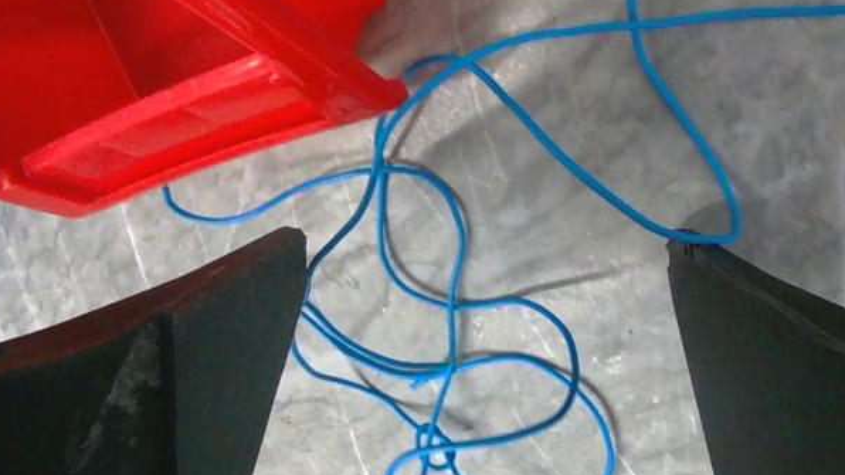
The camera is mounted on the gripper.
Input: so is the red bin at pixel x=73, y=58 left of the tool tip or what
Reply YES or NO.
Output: YES
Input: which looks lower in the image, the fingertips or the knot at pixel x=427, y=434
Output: the knot at pixel x=427, y=434
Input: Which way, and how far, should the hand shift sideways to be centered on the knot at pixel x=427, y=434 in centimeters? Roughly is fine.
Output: left 2 centimetres
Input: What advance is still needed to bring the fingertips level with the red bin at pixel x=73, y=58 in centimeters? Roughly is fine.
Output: 6 centimetres
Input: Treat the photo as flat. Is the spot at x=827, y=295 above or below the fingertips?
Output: below
